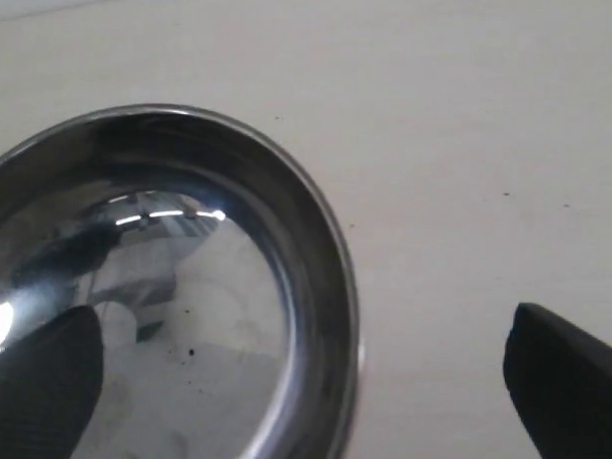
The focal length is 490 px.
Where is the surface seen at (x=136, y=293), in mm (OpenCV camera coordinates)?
(-67, 25, 197)

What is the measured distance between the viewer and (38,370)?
0.094 meters

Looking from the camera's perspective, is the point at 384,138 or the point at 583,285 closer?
the point at 583,285

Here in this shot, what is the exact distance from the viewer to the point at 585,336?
100mm

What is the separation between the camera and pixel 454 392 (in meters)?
0.159

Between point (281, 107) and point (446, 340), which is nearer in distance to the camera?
point (446, 340)

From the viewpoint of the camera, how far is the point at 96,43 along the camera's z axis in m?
0.259

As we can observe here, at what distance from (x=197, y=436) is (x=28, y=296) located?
8.9 centimetres

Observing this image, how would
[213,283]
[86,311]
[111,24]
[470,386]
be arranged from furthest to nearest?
[111,24]
[213,283]
[470,386]
[86,311]

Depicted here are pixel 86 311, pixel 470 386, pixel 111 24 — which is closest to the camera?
pixel 86 311

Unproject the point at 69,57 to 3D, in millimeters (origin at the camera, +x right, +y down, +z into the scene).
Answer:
(-124, -91, 259)

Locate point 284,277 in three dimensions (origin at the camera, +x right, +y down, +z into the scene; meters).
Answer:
(-0.008, 0.018, 0.186)

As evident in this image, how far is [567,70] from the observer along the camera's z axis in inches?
7.79

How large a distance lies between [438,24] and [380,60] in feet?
0.103

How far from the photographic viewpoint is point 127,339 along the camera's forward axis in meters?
0.190

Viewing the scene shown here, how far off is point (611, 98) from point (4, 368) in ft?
0.692

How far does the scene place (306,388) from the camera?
0.169 metres

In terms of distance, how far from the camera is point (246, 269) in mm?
191

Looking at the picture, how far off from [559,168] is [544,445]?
11.0cm

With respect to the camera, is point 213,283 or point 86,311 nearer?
point 86,311

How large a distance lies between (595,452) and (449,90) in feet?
0.498

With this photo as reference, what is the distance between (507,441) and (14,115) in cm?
25.9

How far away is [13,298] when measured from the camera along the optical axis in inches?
7.72
